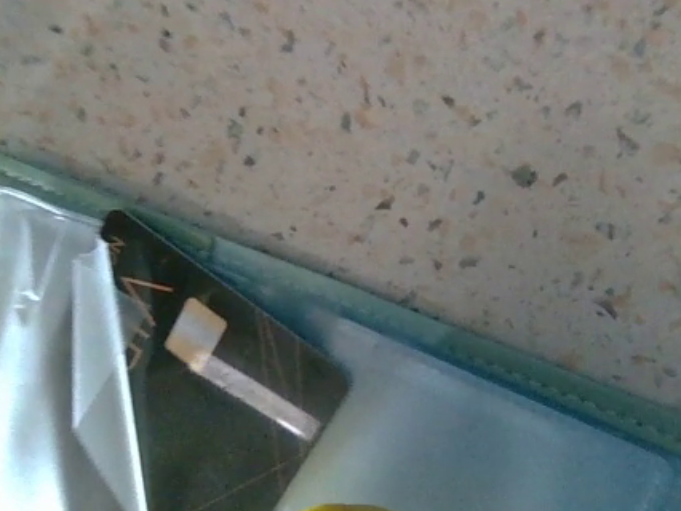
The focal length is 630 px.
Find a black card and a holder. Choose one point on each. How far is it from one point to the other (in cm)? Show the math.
Black card: pixel (227, 444), depth ~ 11.5 cm
Holder: pixel (513, 475), depth ~ 10.4 cm
Difference across the image ~ 5.0 cm
Depth difference = 11.5 - 10.4 = 1.1 cm
Straight-line distance = sqrt(difference across the image**2 + depth difference**2) = sqrt(5.0**2 + 1.1**2) = 5.1 cm
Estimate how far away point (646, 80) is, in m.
0.09
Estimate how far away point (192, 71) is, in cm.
11.3
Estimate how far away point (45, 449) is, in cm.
13.1
